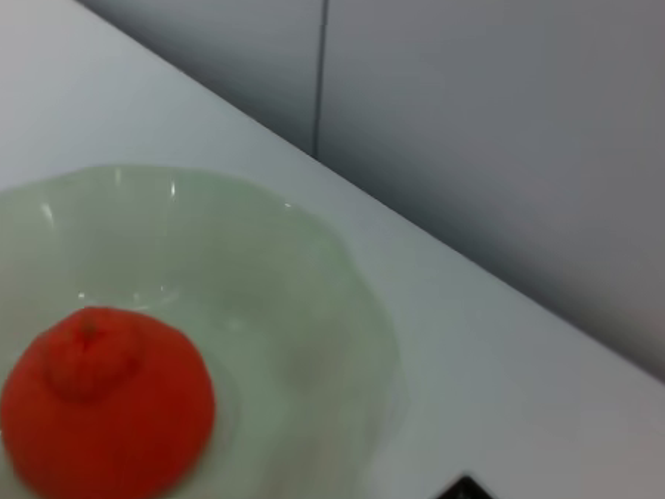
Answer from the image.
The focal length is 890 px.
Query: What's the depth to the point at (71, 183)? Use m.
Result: 0.42 m
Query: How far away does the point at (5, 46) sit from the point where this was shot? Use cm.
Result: 60 cm
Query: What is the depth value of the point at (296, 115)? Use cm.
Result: 57 cm
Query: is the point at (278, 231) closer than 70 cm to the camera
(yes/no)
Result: yes
